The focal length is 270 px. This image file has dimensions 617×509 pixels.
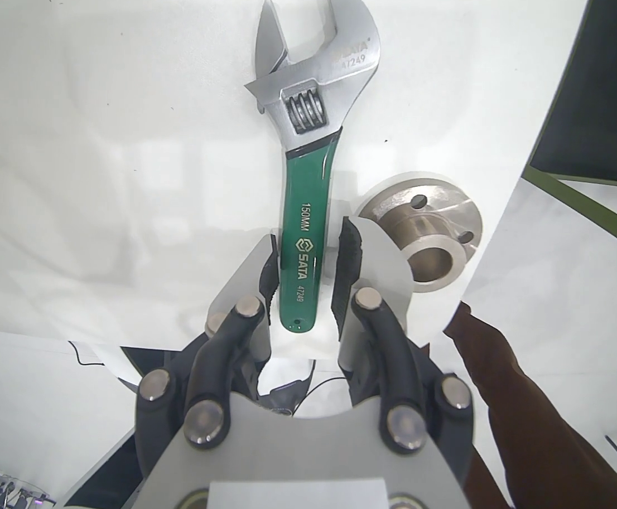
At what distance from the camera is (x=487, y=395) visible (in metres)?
0.632

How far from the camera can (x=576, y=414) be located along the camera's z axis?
4.681ft

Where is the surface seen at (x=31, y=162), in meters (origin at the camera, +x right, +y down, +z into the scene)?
(-0.125, -0.041, 0.111)

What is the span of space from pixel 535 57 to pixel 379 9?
0.056 metres

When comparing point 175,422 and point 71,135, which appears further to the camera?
point 71,135

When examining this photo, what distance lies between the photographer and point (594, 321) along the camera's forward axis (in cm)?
102.9

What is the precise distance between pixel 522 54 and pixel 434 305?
0.120 meters

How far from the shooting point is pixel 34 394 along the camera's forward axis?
4.991ft

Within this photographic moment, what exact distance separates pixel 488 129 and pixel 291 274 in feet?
0.334

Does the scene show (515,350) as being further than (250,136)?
Yes

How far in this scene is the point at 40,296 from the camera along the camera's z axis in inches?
6.44

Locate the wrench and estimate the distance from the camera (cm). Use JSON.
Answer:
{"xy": [307, 191], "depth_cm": 10.6}

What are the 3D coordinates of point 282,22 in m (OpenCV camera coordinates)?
(-0.009, -0.074, 0.079)

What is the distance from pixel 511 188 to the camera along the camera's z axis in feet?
0.349

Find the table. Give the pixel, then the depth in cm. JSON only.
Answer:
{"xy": [104, 124], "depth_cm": 10.0}

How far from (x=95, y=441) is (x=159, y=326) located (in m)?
2.416

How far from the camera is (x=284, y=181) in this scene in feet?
0.365

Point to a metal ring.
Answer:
[427,230]

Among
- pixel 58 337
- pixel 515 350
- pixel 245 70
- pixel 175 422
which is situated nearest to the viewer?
pixel 175 422

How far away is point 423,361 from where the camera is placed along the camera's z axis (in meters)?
0.077
